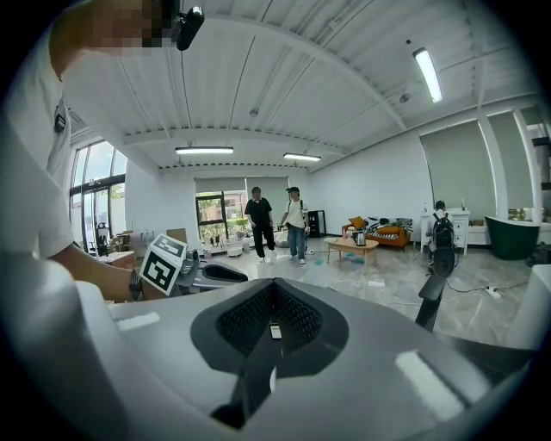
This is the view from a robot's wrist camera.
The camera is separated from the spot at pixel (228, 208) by 4.45 metres.
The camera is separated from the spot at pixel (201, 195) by 4.05 metres.
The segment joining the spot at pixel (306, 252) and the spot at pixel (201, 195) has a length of 3.84 metres.
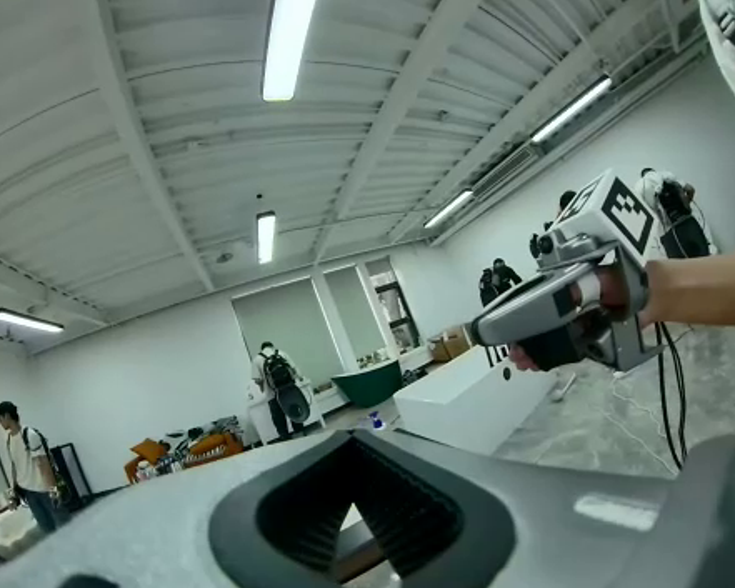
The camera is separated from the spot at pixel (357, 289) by 5.36 metres.
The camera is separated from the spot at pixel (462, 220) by 5.07 metres.
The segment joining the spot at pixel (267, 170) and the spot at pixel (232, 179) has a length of 0.34 metres.
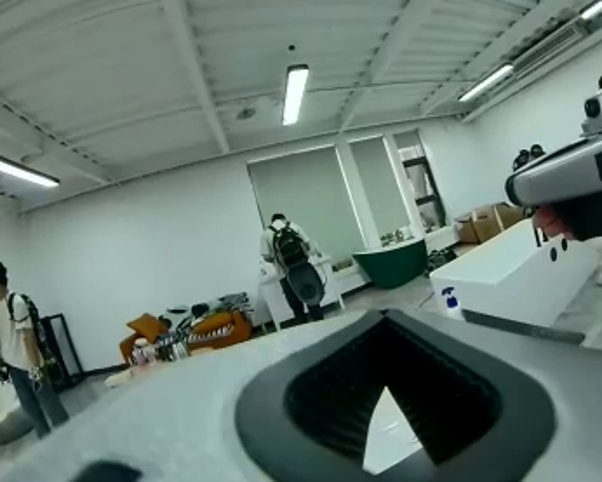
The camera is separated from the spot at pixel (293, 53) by 2.24 metres.
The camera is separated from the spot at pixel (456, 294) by 1.72 metres.
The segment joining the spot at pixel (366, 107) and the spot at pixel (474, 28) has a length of 2.15 metres.
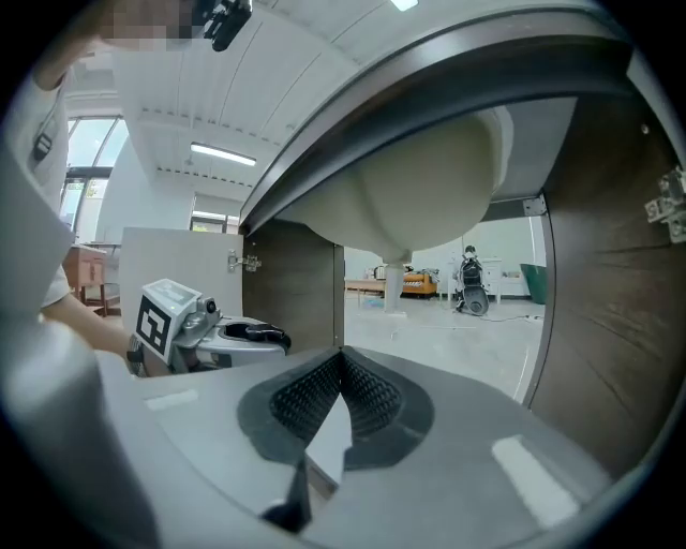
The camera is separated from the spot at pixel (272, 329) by 0.20 metres.
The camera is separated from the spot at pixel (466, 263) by 2.07 metres.
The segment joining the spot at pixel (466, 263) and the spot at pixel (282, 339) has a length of 2.70 metres.
